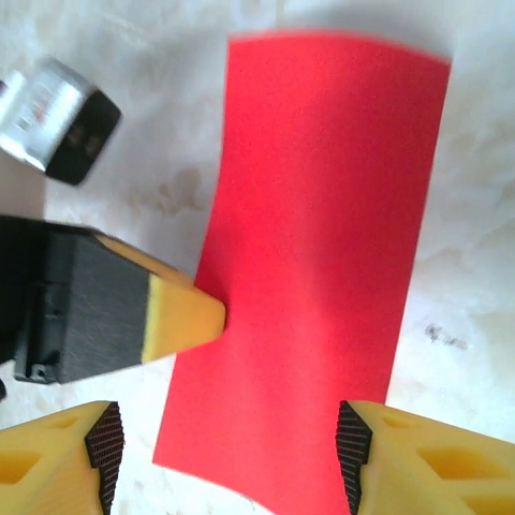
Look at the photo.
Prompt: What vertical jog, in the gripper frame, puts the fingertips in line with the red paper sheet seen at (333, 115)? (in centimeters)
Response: The gripper's vertical error to the red paper sheet seen at (333, 115), expressed in its own frame, is 5.3 cm up.

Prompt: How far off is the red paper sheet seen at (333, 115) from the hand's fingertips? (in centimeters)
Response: The fingertips are 12.4 cm from the red paper sheet seen at (333, 115).

